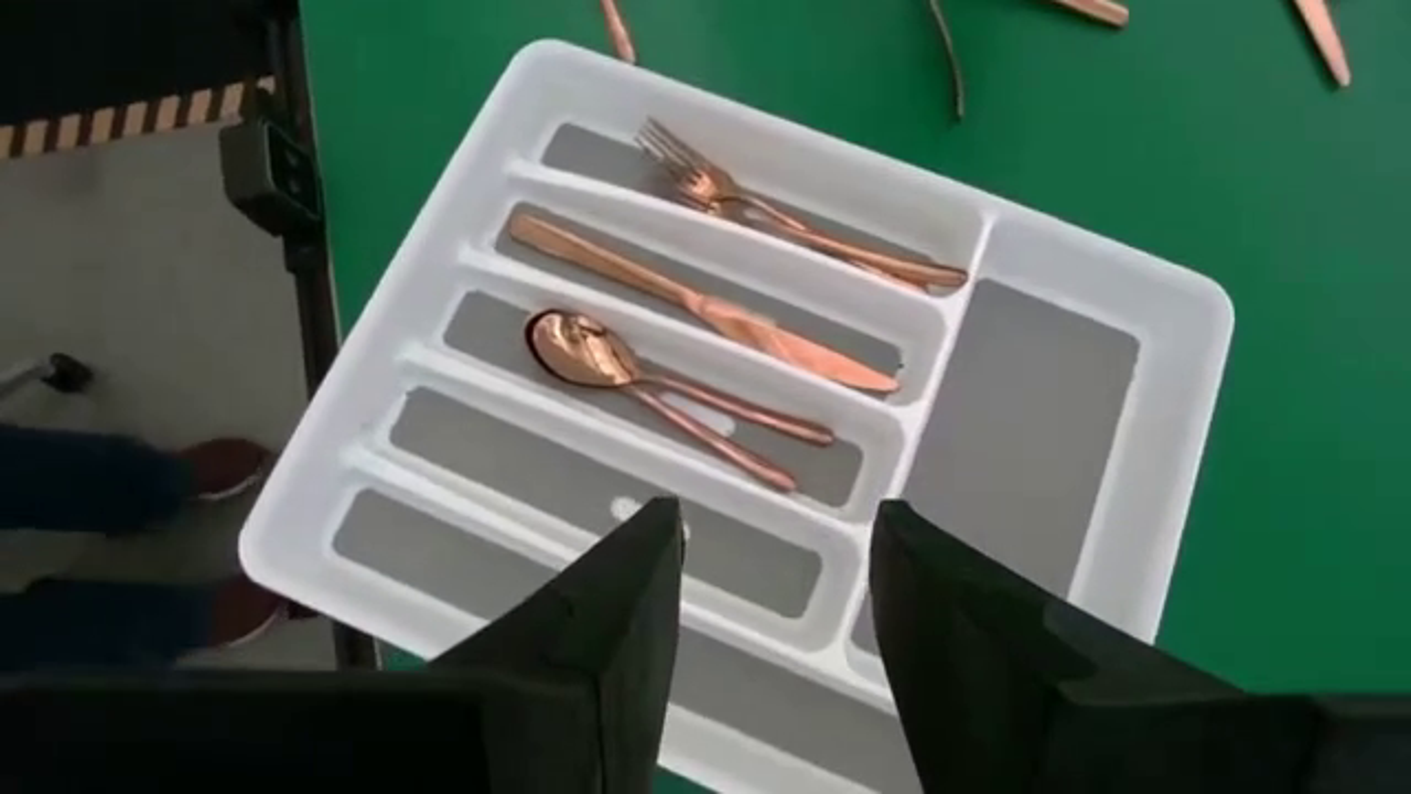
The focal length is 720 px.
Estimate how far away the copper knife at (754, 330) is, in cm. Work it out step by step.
Actual size ≈ 22.7 cm
Endpoints: (509, 223), (893, 392)
Apparent size = √((893 - 509)² + (392 - 223)²) = 420 px
Distance = focal length × actual size / apparent size = 720 × 22.7 / 420 = 38.9 cm
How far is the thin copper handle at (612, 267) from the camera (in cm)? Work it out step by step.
Actual size ≈ 11.0 cm
Endpoints: (510, 221), (689, 302)
Apparent size = √((689 - 510)² + (302 - 221)²) = 196 px
Distance = focal length × actual size / apparent size = 720 × 11.0 / 196 = 40.4 cm
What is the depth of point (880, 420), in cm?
35.4
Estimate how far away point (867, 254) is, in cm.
37.8
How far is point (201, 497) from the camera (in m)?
1.162
